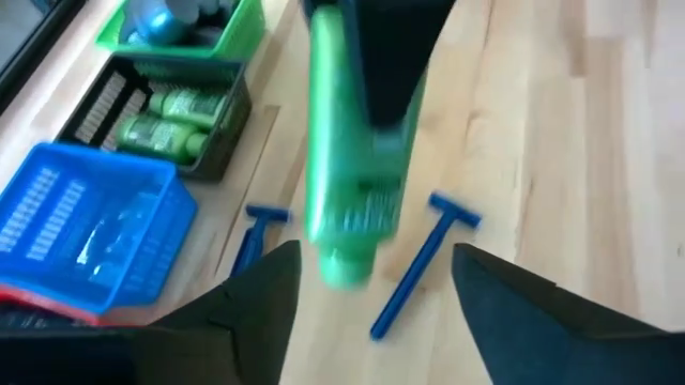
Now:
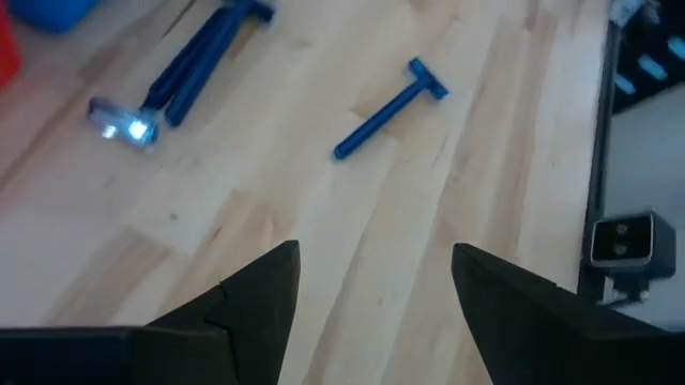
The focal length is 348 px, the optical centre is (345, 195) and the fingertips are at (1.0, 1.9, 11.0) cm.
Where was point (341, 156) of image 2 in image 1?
[378, 338]
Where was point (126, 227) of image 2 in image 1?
out of view
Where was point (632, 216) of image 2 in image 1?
out of view
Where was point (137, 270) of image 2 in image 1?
out of view
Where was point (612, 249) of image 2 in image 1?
out of view
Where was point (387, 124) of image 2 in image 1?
[423, 277]
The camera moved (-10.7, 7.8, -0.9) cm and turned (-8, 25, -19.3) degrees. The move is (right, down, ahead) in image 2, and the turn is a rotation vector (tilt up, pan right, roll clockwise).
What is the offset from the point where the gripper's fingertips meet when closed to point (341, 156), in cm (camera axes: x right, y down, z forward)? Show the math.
Same point in image 1: (378, 338)
Lens distortion: small
Corrected for the turn = (378, 338) rotated by (8, -25, 19.3) degrees = (182, 270)
Shift in x = 182 - 341 = -159 px
Pixels from centre = 182 - 345 = -163 px
Depth = (focal length * move right - pixels from centre * move ahead) / shift = (348 * (-10.7) - (-163) * (-0.9)) / (-159) = (-3723.6 - 146.7) / (-159) = -3870.3 / (-159) = 24.3 cm
Right of the camera = (x - centre x) * depth / focal length = (341 - 345) * 24.3 / 348 = -0.3 cm
Down from the camera = (y - centre y) * depth / focal length = (156 - 195) * 24.3 / 348 = -2.7 cm
Offset = (right, down, depth) - fingertips = (-0.3, -2.7, 24.3) - (1.0, 1.9, 11.0) = (-1.3, -4.6, 13.3) cm
Is that point where the fingertips would close? no
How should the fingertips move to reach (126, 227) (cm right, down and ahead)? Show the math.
Same point in image 1: out of view, so can't triangulate
Depth ~ 18.5 cm
Right of the camera = (x - centre x) * depth / focal length = (126 - 345) * 18.5 / 348 = -11.6 cm
Down from the camera = (y - centre y) * depth / focal length = (227 - 195) * 18.5 / 348 = 1.7 cm
Offset = (right, down, depth) - fingertips = (-11.6, 1.7, 18.5) - (1.0, 1.9, 11.0) = (-12.6, -0.2, 7.5) cm
Is that point where the fingertips would close? no
